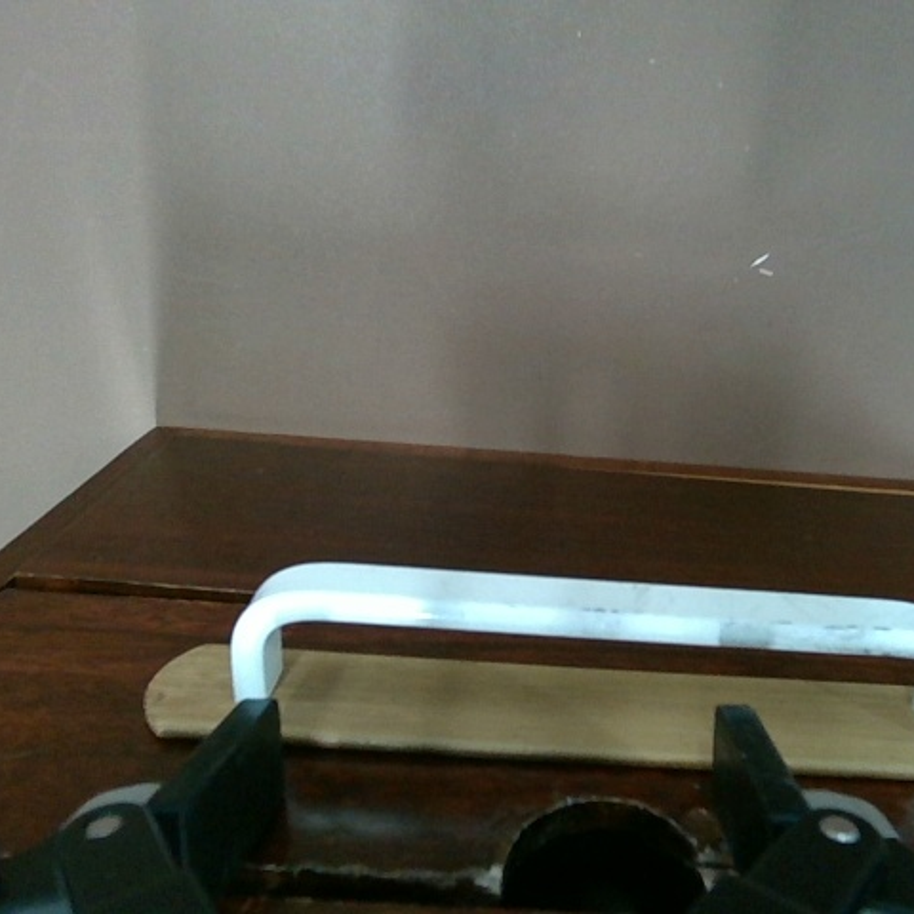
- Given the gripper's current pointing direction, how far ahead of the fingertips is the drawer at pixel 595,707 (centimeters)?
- 0.5 centimeters
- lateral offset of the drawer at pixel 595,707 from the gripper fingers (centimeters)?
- 2.2 centimeters to the right
